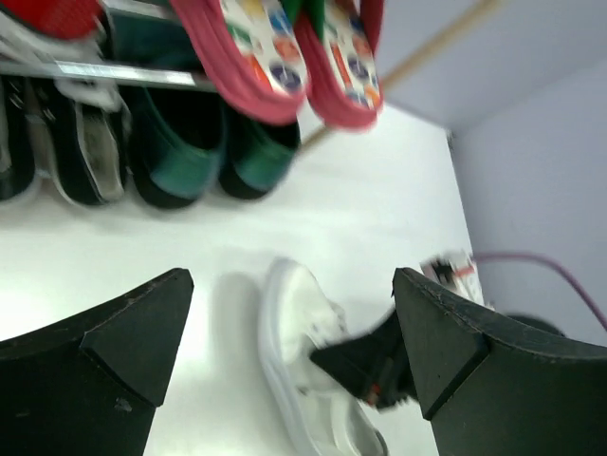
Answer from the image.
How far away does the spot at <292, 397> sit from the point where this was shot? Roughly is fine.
39 centimeters.

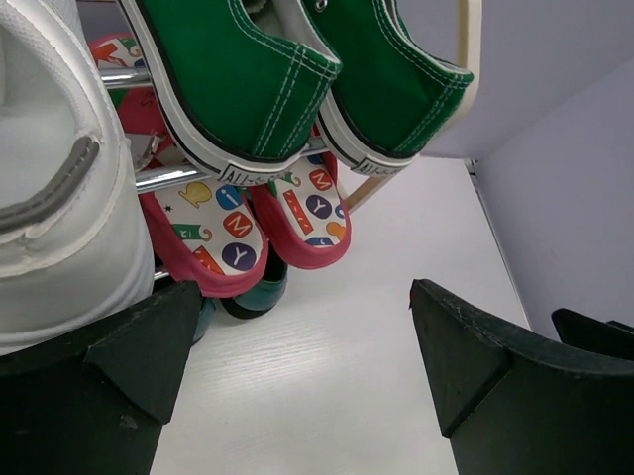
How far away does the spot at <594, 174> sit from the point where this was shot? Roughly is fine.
69 centimeters.

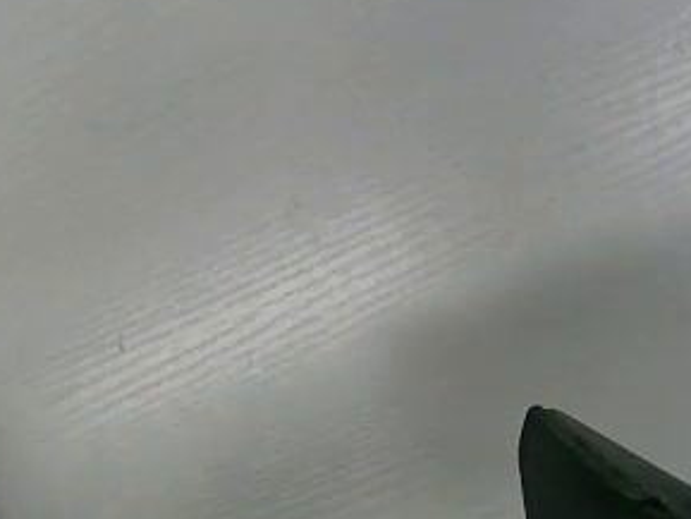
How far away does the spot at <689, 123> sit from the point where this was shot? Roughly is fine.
24 centimeters.

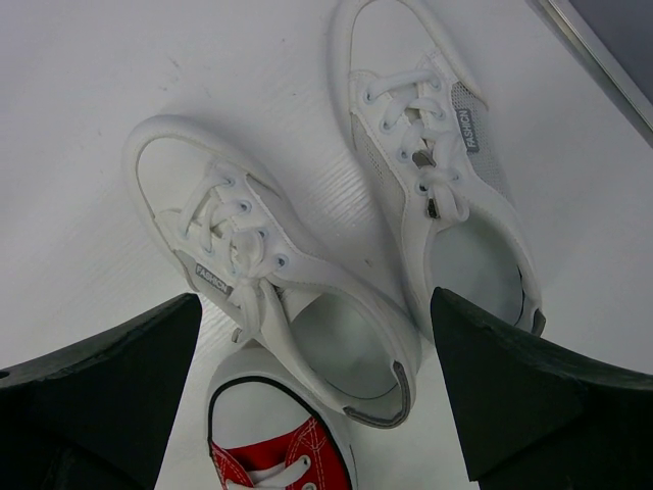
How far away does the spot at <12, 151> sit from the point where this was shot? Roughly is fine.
29 centimeters.

